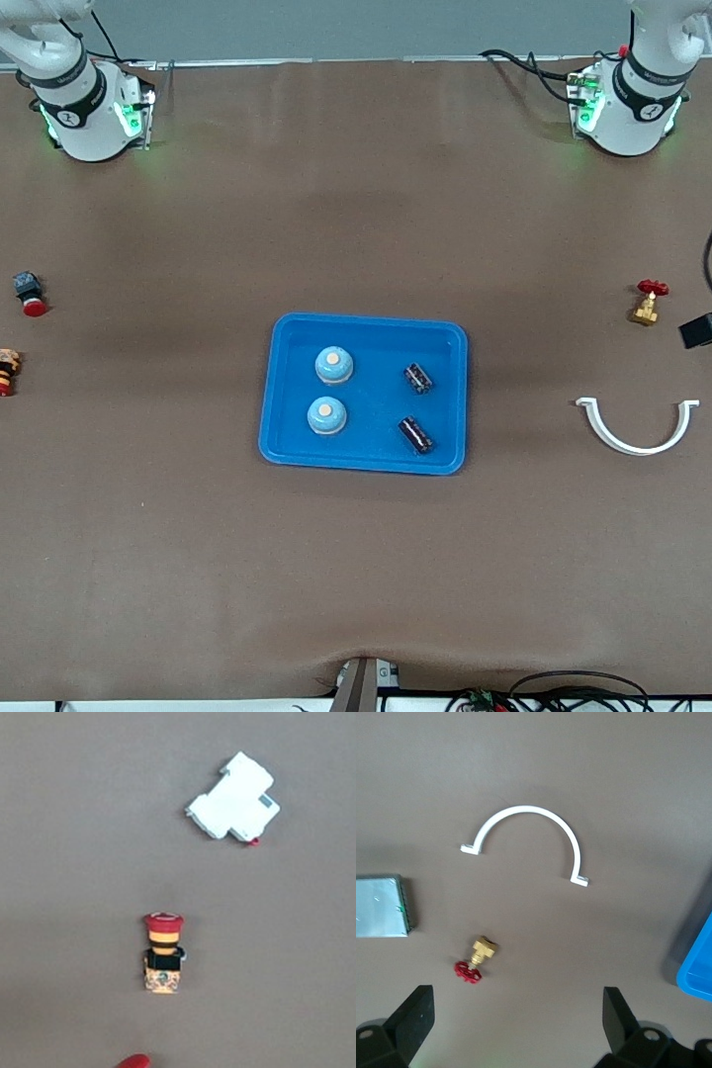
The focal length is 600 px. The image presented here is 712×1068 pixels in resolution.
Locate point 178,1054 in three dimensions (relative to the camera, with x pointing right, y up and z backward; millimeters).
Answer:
(-2, -174, -652)

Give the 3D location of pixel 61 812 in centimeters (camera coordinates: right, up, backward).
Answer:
(-12.0, 8.1, -61.3)

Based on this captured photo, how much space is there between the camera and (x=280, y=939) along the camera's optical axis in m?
0.653

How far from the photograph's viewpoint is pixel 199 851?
0.635 meters

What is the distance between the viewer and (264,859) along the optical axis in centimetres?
64.4

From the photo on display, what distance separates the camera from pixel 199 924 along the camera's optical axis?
64.2 centimetres

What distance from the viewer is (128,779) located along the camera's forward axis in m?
0.618

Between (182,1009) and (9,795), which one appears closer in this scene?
(9,795)

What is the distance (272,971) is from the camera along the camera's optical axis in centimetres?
65.5

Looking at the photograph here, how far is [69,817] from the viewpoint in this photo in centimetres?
61.4

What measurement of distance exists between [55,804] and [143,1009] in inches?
9.24

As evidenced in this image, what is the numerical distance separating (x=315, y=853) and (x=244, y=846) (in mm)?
71

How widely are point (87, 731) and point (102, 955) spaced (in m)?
0.233

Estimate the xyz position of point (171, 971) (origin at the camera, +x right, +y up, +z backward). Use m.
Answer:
(-0.008, -0.081, -0.614)

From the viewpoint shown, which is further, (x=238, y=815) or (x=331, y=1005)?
(x=331, y=1005)

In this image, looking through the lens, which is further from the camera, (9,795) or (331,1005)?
(331,1005)

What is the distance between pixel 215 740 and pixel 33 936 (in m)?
0.275

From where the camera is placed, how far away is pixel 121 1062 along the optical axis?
644 millimetres

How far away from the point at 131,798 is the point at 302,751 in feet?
0.582

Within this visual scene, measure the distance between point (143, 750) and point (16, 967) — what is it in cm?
26.3

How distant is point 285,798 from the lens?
639 millimetres
